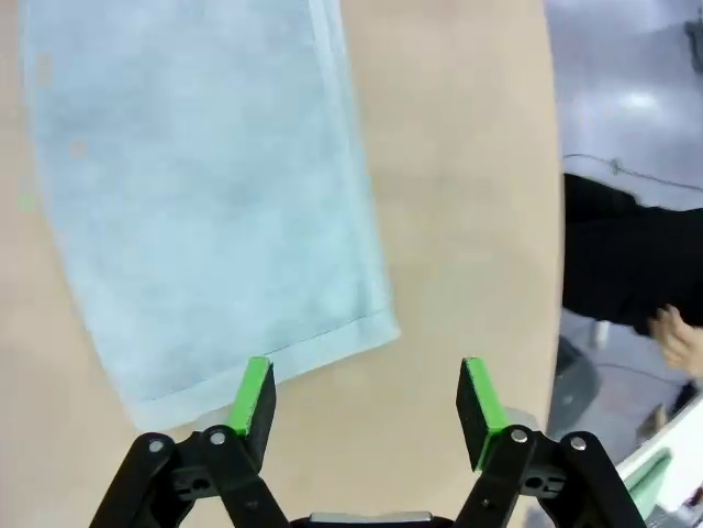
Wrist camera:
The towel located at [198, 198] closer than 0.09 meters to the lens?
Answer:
No.
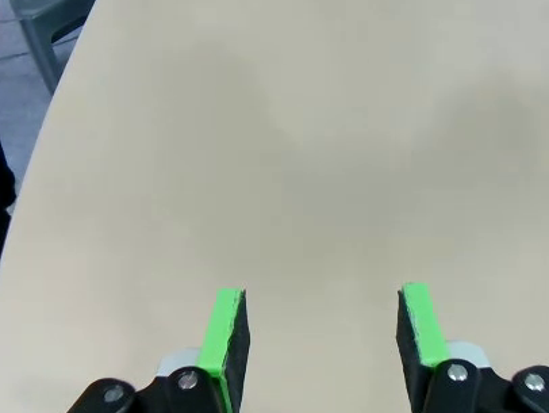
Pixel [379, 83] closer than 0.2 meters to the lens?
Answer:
No.
